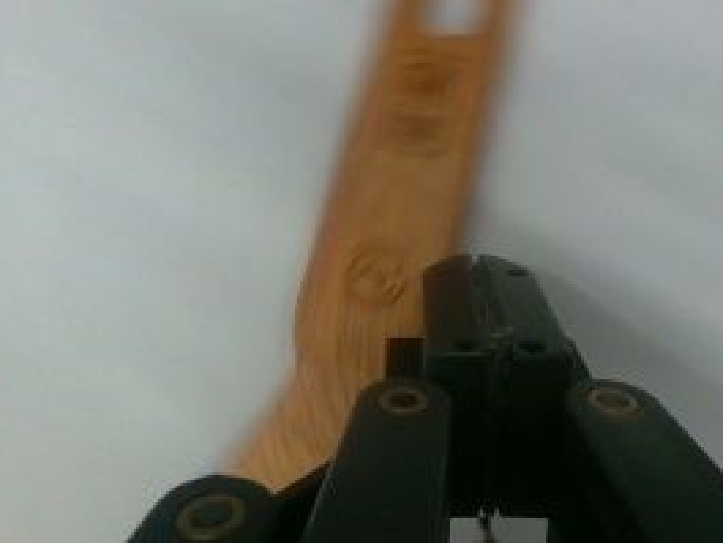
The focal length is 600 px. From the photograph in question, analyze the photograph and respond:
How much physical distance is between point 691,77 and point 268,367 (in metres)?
0.10

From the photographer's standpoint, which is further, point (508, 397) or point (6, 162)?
point (6, 162)

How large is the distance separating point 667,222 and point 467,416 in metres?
0.07

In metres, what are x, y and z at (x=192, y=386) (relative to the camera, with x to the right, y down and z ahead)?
(-0.031, 0.021, 0.113)

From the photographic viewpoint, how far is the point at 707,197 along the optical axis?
117mm

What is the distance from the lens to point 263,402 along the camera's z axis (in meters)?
0.10

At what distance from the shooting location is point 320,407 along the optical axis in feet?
0.31

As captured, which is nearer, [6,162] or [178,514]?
[178,514]

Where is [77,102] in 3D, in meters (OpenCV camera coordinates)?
(-0.055, -0.033, 0.121)

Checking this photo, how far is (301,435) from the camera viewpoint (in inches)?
3.66

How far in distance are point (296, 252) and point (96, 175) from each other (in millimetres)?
41

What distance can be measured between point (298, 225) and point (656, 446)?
2.98 inches

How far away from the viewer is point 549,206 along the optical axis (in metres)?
0.12

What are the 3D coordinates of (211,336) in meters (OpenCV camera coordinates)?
(-0.028, 0.012, 0.114)

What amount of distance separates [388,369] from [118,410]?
55 millimetres

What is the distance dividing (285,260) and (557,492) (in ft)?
0.21

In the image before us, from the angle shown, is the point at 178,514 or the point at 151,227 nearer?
the point at 178,514

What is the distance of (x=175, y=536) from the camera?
55 millimetres

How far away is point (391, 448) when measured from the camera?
0.06 m

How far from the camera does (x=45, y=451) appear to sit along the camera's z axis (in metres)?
0.11

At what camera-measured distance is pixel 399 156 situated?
0.324 feet
